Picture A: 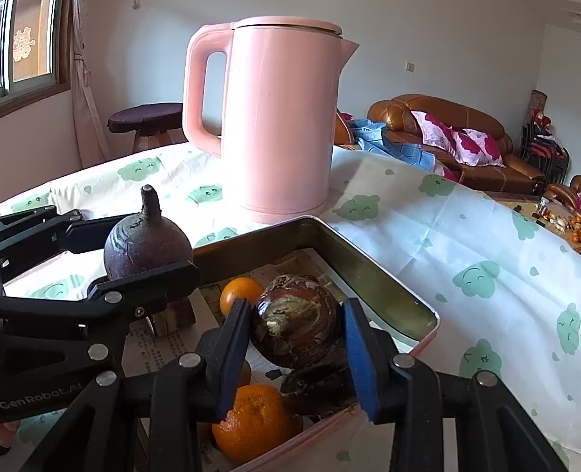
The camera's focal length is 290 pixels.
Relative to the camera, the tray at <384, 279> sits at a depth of 8.0 inches.
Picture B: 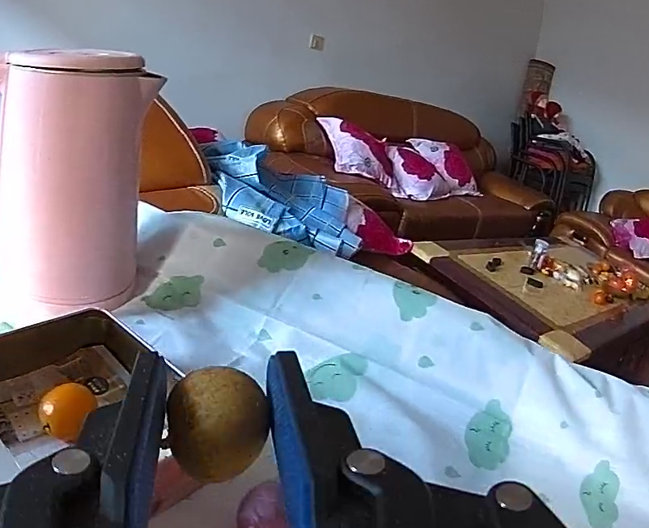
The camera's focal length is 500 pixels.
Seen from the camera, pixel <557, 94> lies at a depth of 160.8 inches.
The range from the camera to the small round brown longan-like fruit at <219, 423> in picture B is 4.1 inches.
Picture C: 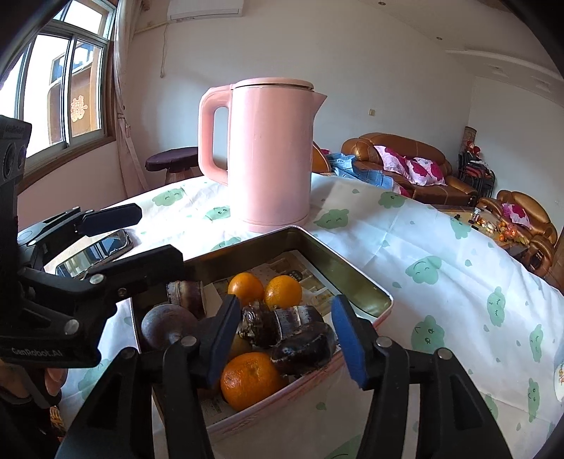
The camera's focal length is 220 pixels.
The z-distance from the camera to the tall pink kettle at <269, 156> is 10.7 inches.
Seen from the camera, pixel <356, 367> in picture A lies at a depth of 3.5 inches.
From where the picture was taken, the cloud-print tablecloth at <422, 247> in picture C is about 11.2 inches away.
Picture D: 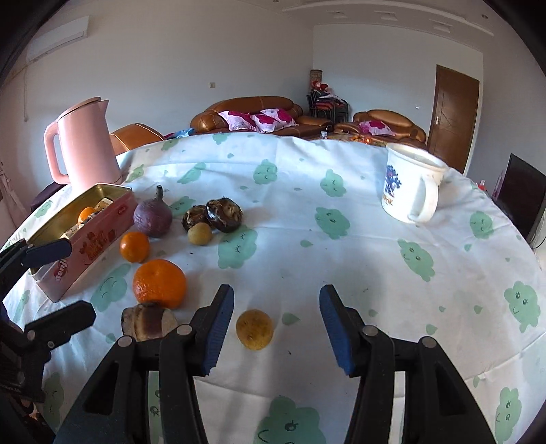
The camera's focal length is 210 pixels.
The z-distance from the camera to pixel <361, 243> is 8.8 inches.
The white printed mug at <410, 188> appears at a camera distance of 9.0 inches.
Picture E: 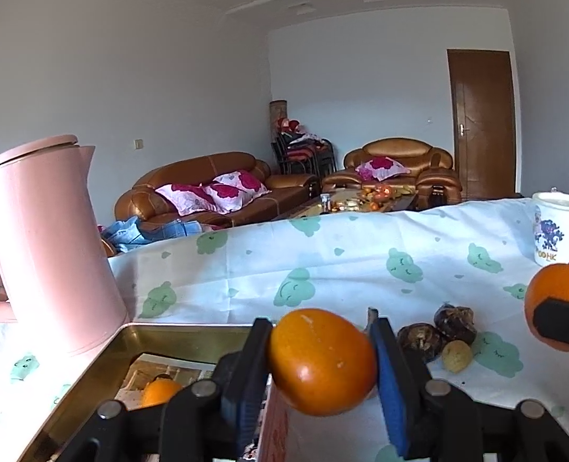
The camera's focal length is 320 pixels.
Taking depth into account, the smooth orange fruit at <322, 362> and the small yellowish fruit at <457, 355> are 6.9 inches apart.
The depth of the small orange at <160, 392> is 7.3 inches.
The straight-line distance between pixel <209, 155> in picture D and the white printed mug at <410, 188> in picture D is 14.4 inches.
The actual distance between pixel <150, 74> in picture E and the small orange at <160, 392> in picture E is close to 128.0 inches.
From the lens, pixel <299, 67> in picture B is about 111.4 inches away.
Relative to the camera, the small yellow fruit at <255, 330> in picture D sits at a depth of 5.0 inches.
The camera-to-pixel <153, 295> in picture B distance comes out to 18.3 inches.
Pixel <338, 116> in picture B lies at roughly 109.1 inches from the camera.
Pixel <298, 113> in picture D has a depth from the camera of 126.9 inches.
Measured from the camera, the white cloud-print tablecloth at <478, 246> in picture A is 11.3 inches away.
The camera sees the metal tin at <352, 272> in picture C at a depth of 8.0 inches.
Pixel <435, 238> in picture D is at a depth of 9.1 inches.
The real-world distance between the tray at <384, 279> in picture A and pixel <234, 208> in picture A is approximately 7.9 inches.
